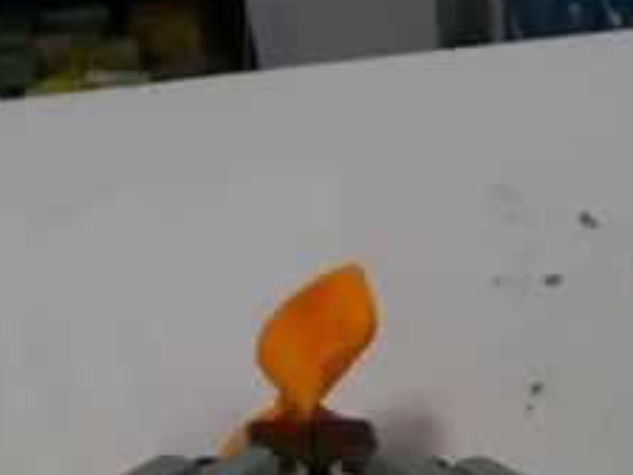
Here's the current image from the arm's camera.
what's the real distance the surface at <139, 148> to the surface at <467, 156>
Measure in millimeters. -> 142 millimeters.
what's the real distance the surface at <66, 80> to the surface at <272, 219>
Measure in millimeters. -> 1534 millimeters.
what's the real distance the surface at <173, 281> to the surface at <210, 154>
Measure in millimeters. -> 77 millimeters.
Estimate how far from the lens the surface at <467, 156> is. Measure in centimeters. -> 36.5 centimeters.
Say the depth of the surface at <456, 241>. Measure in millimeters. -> 329 millimeters.
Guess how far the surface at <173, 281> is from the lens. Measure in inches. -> 13.2 inches.
